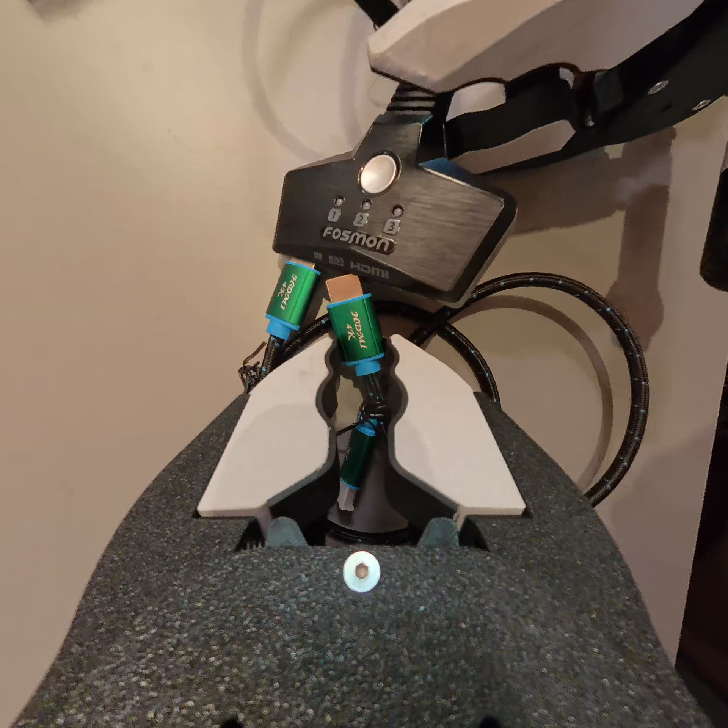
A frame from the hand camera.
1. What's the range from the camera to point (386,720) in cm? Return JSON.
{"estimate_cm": 3.6}
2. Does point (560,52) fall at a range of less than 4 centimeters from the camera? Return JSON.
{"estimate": false}
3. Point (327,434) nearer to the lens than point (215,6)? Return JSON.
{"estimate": true}
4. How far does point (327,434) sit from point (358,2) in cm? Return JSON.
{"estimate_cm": 14.8}
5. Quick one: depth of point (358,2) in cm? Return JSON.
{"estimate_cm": 10.7}
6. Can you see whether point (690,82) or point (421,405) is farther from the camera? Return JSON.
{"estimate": "point (690,82)"}
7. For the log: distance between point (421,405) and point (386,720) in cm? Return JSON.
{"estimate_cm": 6.3}
